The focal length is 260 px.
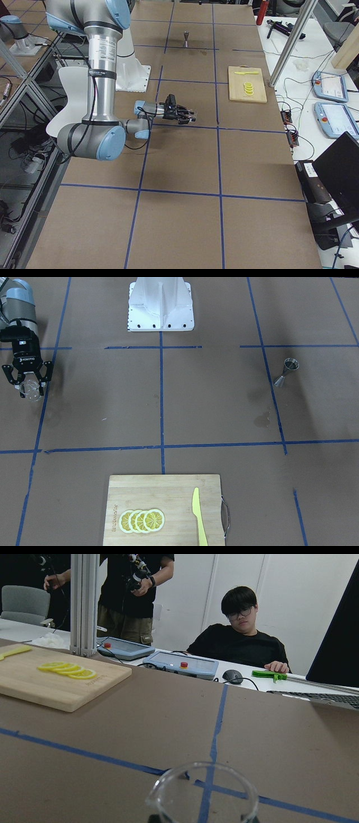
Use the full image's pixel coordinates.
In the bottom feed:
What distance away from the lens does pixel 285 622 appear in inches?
93.86

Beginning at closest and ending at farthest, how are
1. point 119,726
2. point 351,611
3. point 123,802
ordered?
point 123,802 < point 119,726 < point 351,611

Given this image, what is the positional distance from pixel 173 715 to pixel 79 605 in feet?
1.32

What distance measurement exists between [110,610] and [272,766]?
1.55 m

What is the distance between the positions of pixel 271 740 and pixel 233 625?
3.902 ft

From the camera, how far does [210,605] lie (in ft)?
8.03

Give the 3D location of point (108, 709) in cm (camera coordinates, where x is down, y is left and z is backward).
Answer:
(3.9, 12.6, -45.7)

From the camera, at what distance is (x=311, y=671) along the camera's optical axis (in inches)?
26.82

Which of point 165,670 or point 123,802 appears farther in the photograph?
point 165,670

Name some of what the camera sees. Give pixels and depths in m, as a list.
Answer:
- table [258, 684]: 1.071 m

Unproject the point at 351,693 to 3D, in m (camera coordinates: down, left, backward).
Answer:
(0.024, -0.729, -1.102)

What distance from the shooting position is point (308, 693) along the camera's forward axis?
1049 millimetres

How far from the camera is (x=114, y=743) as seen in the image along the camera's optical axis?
14.37 inches

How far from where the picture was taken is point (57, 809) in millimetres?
251

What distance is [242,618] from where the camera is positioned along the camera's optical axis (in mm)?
1459

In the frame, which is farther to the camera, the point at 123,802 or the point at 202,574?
the point at 202,574

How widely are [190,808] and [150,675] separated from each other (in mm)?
437

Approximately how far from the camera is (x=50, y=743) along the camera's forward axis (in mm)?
344
